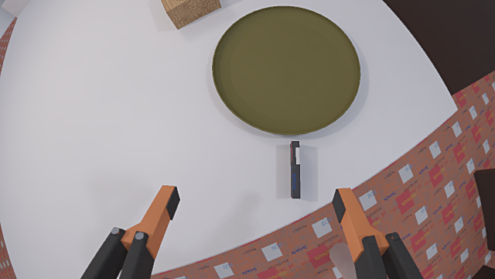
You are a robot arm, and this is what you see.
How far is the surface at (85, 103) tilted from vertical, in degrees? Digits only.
90
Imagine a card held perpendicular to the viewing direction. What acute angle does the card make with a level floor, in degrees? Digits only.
12
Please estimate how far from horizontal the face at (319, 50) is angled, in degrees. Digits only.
0
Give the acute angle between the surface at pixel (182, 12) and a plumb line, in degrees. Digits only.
0
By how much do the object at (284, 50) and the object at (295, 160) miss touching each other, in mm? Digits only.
7
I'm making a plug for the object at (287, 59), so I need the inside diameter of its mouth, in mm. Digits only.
165
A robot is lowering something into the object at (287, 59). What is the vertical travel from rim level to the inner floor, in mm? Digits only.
11
